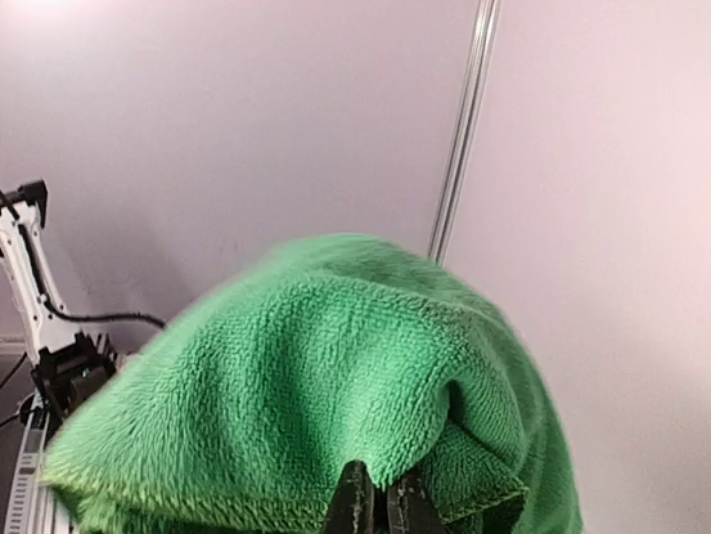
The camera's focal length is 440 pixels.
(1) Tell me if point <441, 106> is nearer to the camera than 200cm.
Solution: yes
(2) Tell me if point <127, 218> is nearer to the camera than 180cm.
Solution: yes
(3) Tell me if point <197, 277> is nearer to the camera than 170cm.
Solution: yes
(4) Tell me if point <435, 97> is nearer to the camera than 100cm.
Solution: yes
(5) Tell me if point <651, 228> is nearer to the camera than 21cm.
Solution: no
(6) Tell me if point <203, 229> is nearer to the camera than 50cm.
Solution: no
